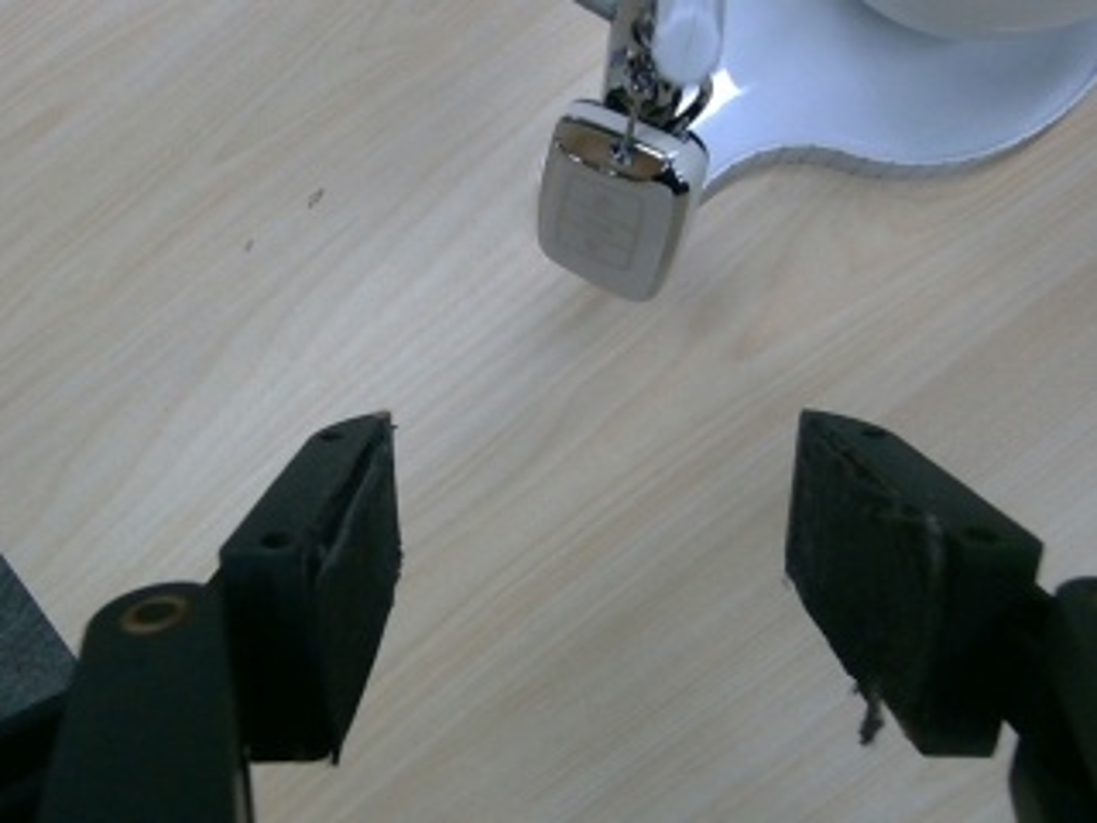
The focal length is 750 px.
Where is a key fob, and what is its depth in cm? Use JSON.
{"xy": [615, 197], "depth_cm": 18.4}
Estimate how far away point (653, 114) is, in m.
0.170
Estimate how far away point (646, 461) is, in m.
0.294
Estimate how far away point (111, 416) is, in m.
0.298
